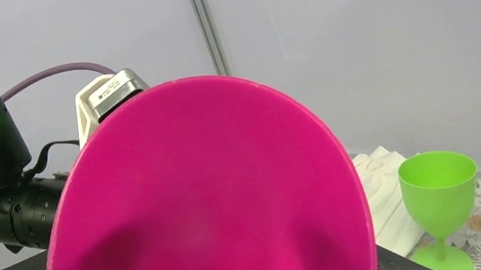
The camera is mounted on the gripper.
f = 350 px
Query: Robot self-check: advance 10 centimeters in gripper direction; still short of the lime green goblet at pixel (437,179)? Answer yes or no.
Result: Yes.
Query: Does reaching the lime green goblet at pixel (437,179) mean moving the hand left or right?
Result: right
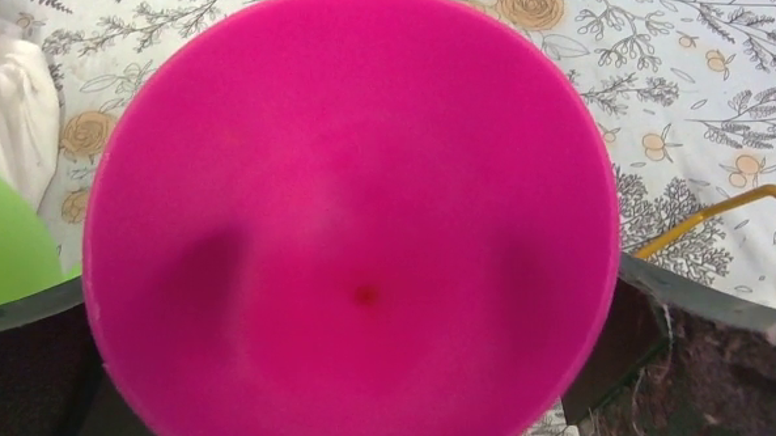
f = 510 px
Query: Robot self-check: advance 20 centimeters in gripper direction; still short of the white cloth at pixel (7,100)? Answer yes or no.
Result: No.
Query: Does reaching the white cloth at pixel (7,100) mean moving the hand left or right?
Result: left
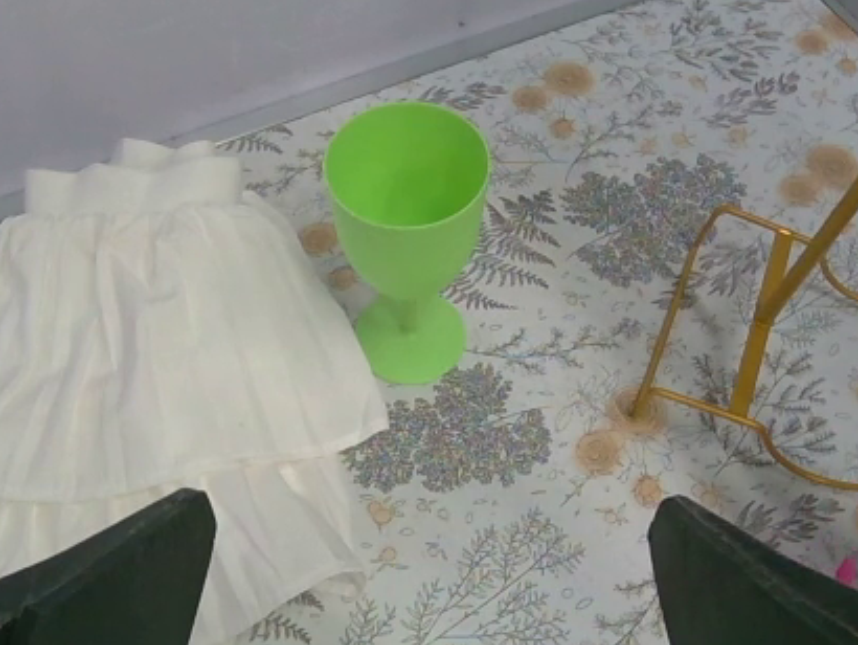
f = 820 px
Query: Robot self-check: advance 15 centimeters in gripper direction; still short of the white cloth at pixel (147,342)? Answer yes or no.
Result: Yes.
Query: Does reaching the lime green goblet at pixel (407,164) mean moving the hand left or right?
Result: left
